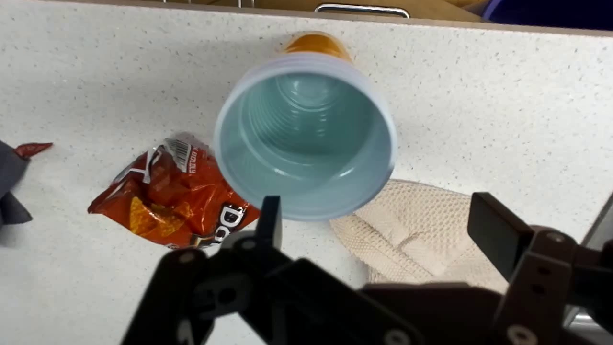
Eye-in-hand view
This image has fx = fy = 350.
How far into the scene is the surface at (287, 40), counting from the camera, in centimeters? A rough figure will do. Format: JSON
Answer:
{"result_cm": 28}
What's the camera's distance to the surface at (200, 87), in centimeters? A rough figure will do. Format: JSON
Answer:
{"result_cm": 31}
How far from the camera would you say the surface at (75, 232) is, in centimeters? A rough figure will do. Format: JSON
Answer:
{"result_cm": 41}
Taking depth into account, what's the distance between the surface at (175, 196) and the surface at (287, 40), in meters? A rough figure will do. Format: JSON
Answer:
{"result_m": 0.16}
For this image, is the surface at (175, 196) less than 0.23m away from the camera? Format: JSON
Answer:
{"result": false}
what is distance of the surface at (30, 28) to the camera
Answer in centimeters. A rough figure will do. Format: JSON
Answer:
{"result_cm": 29}
